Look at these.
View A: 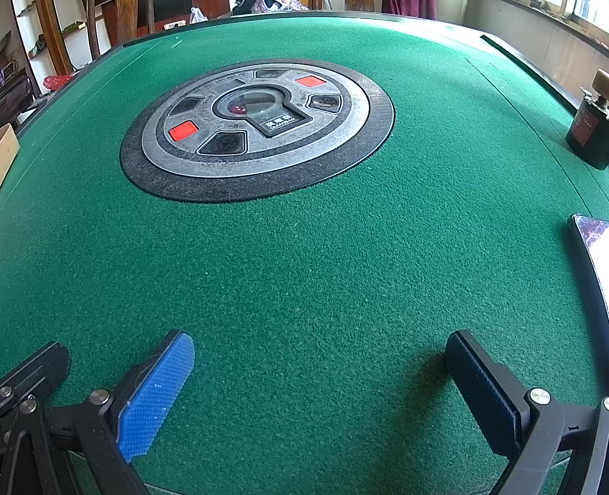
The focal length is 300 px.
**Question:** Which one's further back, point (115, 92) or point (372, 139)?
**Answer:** point (115, 92)

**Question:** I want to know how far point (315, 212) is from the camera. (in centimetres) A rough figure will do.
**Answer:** ~16 cm

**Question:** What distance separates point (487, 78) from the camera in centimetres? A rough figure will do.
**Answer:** ~28 cm

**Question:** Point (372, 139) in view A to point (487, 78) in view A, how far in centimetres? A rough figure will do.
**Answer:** ~24 cm

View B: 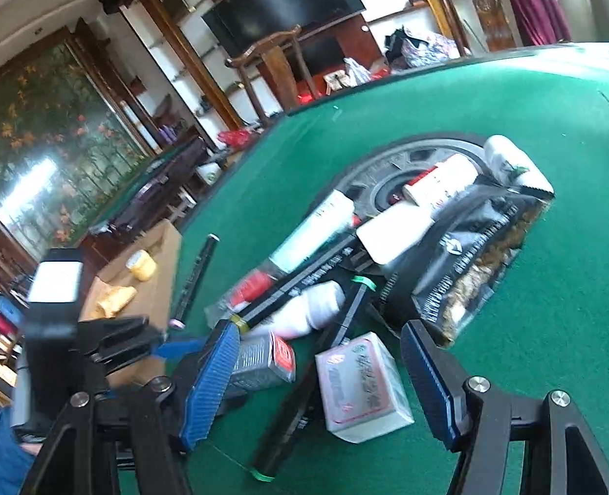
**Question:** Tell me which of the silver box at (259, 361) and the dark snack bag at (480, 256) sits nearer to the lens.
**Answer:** the dark snack bag

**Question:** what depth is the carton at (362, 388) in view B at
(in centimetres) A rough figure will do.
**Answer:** ~13 cm

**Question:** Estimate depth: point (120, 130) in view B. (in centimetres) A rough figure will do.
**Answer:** ~277 cm

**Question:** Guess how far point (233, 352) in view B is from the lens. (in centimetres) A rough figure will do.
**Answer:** ~11 cm

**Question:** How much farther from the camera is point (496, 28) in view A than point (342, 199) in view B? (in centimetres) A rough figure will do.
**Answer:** 88 cm

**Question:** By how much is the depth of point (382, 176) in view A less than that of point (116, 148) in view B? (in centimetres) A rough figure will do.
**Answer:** 257 cm

